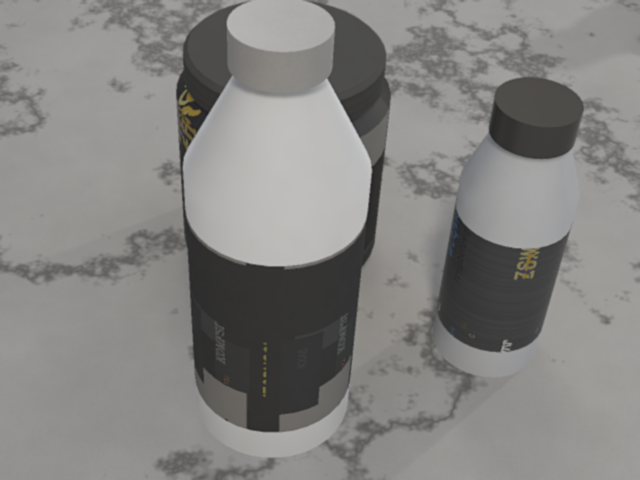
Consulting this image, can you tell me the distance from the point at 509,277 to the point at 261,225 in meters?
0.11

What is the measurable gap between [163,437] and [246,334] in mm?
72

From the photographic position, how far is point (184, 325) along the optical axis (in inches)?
16.06

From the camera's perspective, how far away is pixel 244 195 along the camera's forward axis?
0.935 feet

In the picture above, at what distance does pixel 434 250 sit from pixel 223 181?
0.18 metres

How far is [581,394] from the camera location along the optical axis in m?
0.39

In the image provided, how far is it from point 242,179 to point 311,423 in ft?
0.36

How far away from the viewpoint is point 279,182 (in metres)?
0.28

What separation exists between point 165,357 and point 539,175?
0.537 ft

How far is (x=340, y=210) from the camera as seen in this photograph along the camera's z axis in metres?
0.29

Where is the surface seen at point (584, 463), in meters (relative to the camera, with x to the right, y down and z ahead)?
(0.098, 0.083, 0.366)

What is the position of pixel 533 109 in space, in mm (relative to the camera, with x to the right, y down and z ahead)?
(71, -43, 329)

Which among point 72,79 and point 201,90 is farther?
point 72,79

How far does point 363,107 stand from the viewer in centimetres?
37.2

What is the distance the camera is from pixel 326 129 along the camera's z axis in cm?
28.5

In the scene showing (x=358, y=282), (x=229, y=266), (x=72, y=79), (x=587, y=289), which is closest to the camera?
(x=229, y=266)

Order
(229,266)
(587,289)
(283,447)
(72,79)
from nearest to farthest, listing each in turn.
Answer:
(229,266)
(283,447)
(587,289)
(72,79)

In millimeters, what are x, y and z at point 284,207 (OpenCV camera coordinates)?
(-10, -9, 285)

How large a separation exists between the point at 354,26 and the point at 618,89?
0.22 meters

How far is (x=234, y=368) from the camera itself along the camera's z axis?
332 mm

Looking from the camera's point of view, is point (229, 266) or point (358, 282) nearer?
point (229, 266)

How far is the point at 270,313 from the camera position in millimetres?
310

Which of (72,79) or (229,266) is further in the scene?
(72,79)
